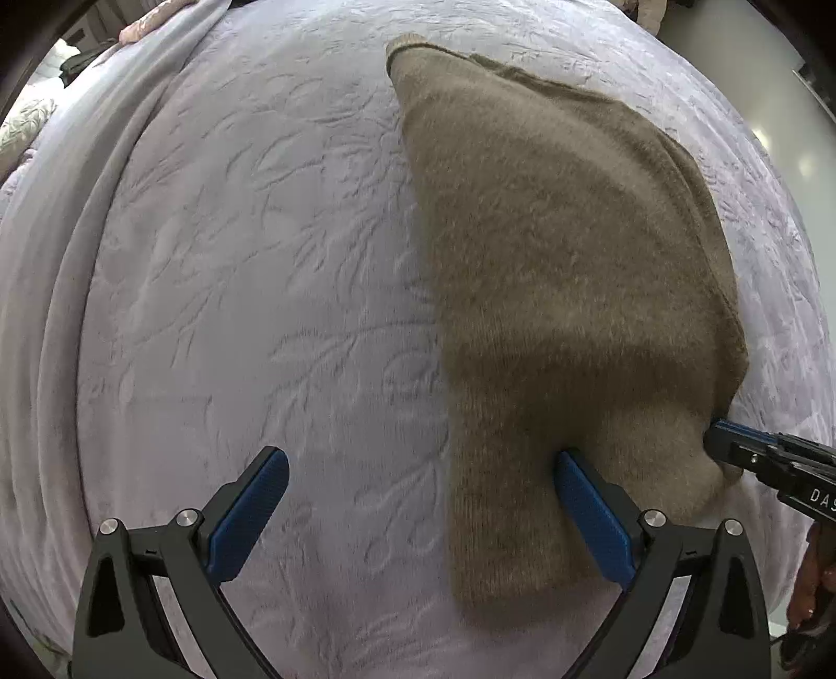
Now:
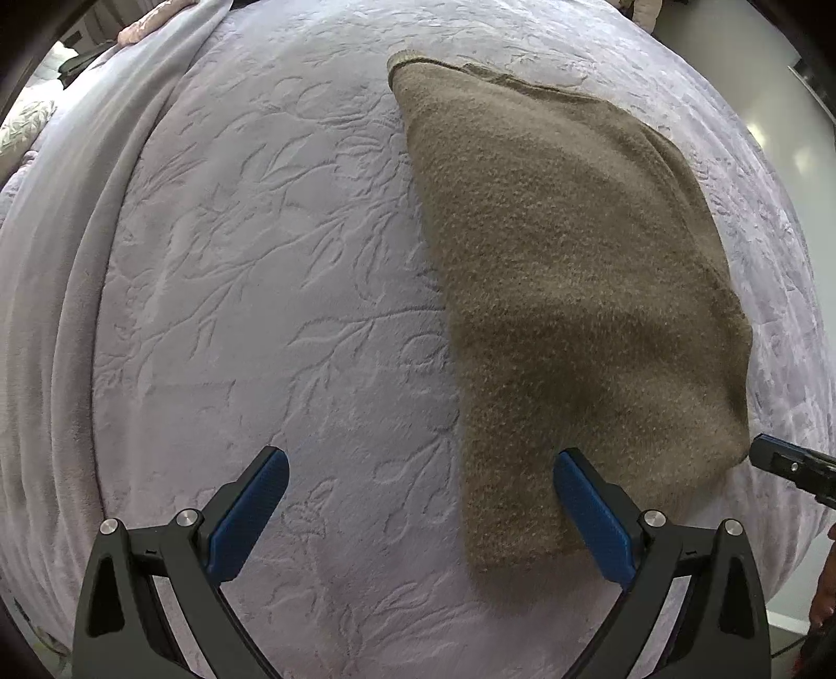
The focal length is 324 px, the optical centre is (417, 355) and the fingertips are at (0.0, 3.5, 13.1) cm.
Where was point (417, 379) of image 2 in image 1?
[401, 401]
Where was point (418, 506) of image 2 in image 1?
[401, 535]
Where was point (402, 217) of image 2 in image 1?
[390, 222]
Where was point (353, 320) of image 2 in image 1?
[335, 335]
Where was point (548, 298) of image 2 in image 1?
[556, 329]
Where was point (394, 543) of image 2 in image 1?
[376, 572]
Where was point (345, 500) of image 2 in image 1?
[324, 527]
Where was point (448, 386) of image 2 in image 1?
[436, 410]
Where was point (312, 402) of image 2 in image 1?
[289, 423]
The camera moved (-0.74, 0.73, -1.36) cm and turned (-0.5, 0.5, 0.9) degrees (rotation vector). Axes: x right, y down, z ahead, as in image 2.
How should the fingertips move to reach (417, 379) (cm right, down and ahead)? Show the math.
Same point in image 1: (401, 401)
Lens distortion: small
With the camera's turn undone = (401, 401) rotated by (0.5, -0.5, -0.9) degrees = (399, 398)
Disparity in y = 398 − 379 = 19 px
Pixels from centre = 398 − 355 = 43 px
Depth = (focal length × move down − pixels from centre × move ahead) ÷ disparity = (324 × 0.73 − 43 × (-1.36)) ÷ 19 = (236.52 − (-58.48)) ÷ 19 = 295 ÷ 19 = 15.5 cm
Right of the camera = (x − centre x) × depth ÷ focal length = (417 − 417) × 15.5 ÷ 324 = 0.0 cm
Down from the camera = (y − centre y) × depth ÷ focal length = (379 − 355) × 15.5 ÷ 324 = 1.1 cm
From the fingertips = (right, down, depth) − fingertips = (0.0, 1.1, 15.5) − (0.0, 3.5, 13.1) = (0.0, -2.4, 2.4) cm
Would the fingertips close on that exact spot? no
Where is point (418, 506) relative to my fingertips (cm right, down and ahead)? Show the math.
Same point in image 1: (401, 535)
Lens distortion: too large to triangulate
Estimated depth ≈ 14.2 cm
Right of the camera ≈ 0.0 cm
Down from the camera ≈ 7.2 cm
From the fingertips = (right, down, depth) − fingertips = (0.0, 7.2, 14.2) − (0.0, 3.5, 13.1) = (0.0, 3.7, 1.1) cm
Would the fingertips close on that exact spot? no
